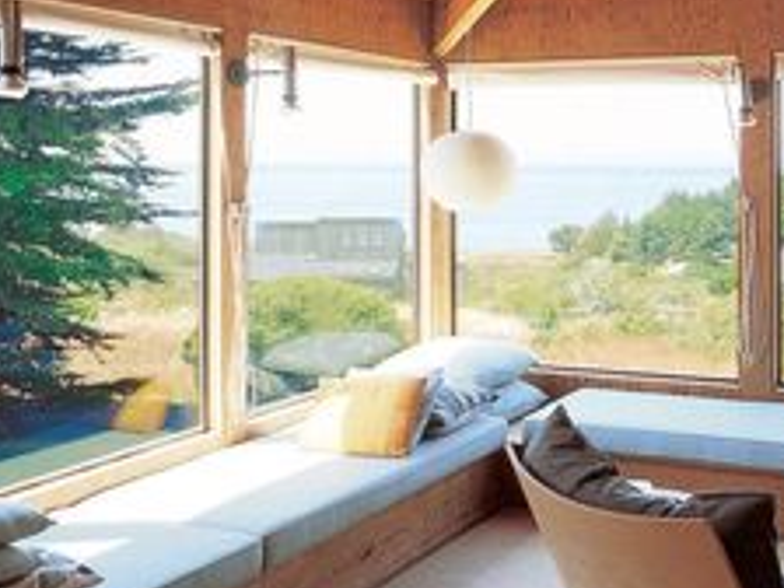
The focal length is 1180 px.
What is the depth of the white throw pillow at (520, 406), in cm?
539.5
